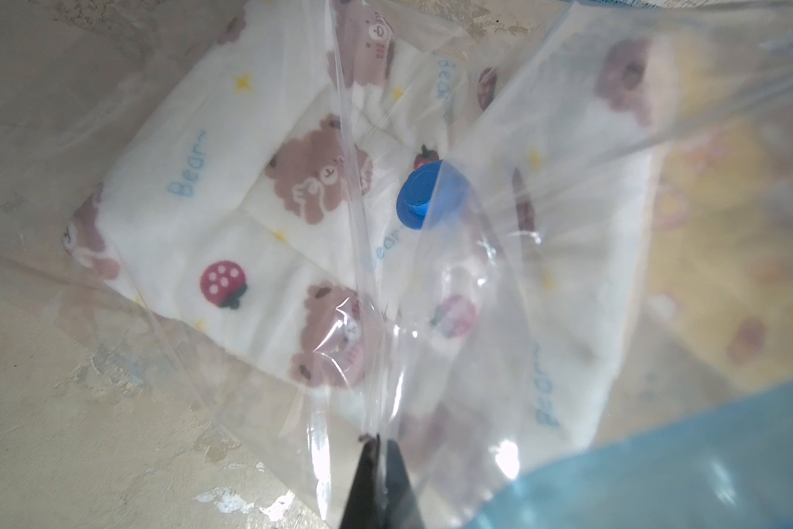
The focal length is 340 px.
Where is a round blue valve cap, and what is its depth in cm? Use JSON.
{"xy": [420, 199], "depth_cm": 26.1}
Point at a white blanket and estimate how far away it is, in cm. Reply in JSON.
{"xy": [238, 219], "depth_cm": 26.2}
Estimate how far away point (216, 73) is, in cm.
27.3
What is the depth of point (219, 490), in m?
0.256
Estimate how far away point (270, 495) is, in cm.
26.4
